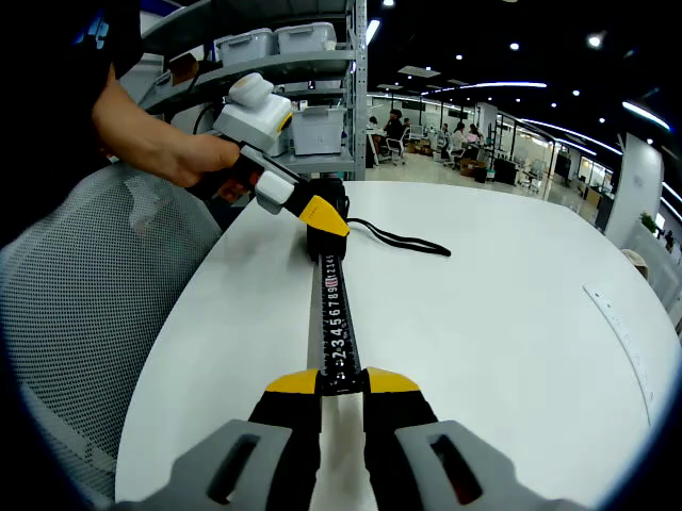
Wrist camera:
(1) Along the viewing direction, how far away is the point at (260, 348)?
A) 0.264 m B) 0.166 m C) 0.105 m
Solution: B)
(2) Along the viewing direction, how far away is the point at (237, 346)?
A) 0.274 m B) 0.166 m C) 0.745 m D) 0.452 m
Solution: B)
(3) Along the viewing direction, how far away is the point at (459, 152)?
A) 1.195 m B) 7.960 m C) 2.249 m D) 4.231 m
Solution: D)
